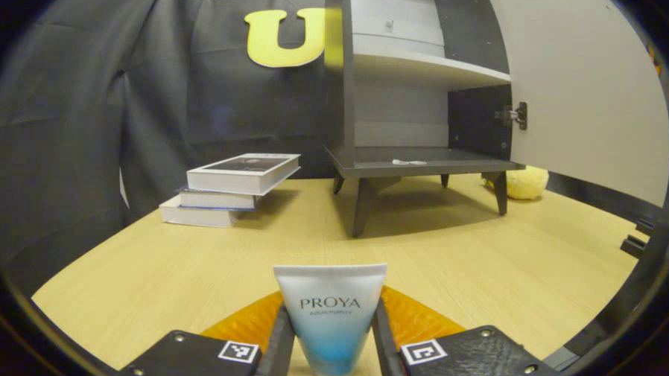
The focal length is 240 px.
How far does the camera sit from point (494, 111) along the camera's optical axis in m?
0.443

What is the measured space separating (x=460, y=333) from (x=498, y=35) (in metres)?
0.644

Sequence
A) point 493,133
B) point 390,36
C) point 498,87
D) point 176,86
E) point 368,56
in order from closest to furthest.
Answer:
point 368,56 < point 498,87 < point 493,133 < point 390,36 < point 176,86

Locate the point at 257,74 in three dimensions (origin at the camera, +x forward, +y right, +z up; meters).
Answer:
(0.718, -0.273, 0.449)

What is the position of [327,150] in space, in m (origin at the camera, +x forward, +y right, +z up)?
(0.593, -0.018, 0.109)

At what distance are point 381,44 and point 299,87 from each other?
0.329 m

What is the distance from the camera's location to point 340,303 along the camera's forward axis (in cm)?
10.0

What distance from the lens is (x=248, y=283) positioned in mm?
273

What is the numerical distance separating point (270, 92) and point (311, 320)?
2.657 feet

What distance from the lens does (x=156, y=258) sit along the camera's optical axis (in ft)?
0.946

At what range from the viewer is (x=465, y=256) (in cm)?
32.5

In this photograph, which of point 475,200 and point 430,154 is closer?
point 430,154

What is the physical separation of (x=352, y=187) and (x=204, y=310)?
567 mm

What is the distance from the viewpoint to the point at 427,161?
15.24 inches

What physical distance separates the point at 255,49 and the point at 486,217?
0.934 meters

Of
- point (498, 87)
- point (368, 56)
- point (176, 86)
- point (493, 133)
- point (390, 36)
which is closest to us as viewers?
point (368, 56)

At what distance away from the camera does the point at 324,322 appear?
10.0 cm

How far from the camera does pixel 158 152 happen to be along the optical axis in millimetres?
706

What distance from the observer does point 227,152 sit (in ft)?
2.548

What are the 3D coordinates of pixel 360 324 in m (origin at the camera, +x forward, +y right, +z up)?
(0.102, 0.013, -0.079)

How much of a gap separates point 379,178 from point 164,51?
3.245 feet

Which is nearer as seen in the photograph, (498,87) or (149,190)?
(498,87)
